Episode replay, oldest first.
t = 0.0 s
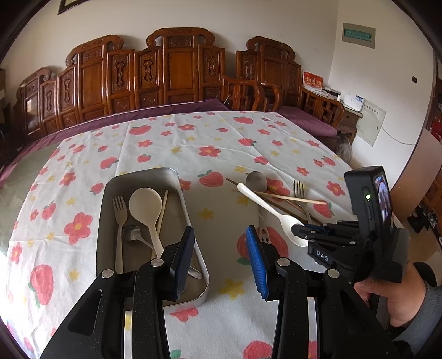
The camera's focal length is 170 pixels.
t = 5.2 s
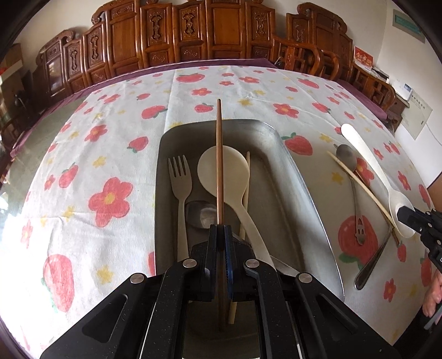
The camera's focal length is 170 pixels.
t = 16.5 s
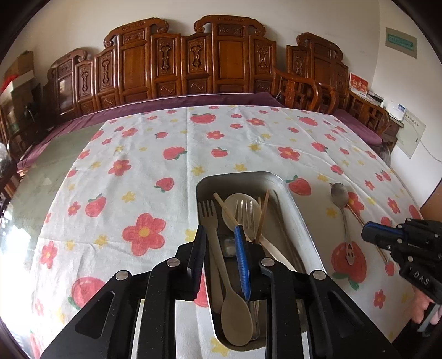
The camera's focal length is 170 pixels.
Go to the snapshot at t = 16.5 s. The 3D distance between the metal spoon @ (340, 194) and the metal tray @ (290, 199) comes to 15.1 centimetres.
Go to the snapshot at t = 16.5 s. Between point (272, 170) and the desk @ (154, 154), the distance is 25.4 centimetres.
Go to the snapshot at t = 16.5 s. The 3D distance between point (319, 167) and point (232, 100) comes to 78.1 centimetres.
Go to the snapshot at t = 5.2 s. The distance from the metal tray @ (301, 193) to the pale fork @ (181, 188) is 12.3 centimetres.
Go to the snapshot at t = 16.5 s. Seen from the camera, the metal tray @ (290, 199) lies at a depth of 21.0 centimetres.
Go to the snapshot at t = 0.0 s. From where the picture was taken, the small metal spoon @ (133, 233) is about 22.1 centimetres away.
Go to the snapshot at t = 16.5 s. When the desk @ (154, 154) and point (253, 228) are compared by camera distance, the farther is the desk @ (154, 154).
